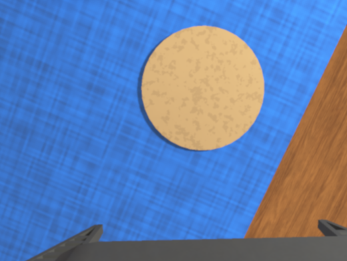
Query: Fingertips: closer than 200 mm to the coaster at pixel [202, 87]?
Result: yes
